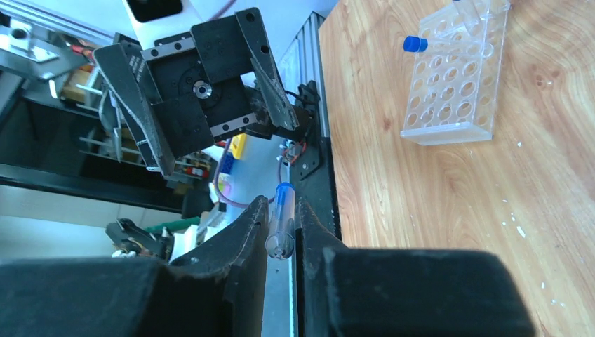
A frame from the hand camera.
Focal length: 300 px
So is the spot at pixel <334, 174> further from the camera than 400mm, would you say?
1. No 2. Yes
2

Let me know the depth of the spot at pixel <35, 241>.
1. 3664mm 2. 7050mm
1

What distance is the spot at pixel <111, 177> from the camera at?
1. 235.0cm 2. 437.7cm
2

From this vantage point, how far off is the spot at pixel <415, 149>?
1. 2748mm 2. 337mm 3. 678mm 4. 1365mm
2

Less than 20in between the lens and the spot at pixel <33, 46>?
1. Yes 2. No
2

